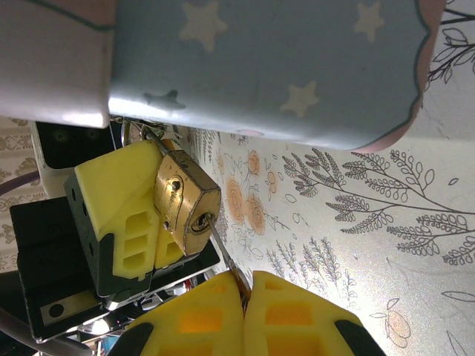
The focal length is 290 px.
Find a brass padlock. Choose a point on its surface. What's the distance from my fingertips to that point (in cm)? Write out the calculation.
Where the fingertips would meet: at (243, 288), depth ≈ 9.3 cm
Brass padlock: at (187, 196), depth ≈ 9.7 cm
Forward = object depth - fingertip depth = 9.7 - 9.3 = 0.4 cm
Right of the fingertips ≈ -1.9 cm
Down from the fingertips ≈ -2.9 cm
Distance = √(forward² + right² + down²) = √(0.4² + (-1.9)² + (-2.9)²) = 3.5 cm
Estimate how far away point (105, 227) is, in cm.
10.9
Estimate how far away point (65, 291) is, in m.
0.14
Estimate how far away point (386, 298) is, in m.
0.11
